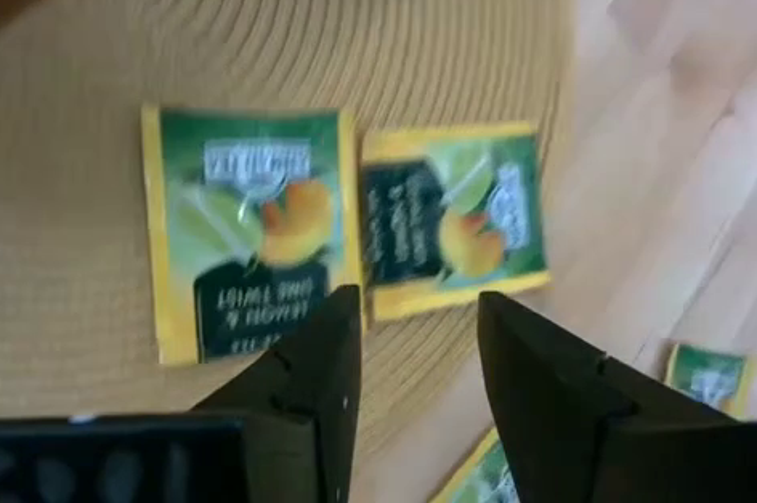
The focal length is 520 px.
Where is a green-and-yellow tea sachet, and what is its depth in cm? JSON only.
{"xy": [249, 170], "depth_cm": 16.2}
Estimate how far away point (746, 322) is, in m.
0.276
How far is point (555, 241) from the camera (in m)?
0.219
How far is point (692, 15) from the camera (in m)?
0.250
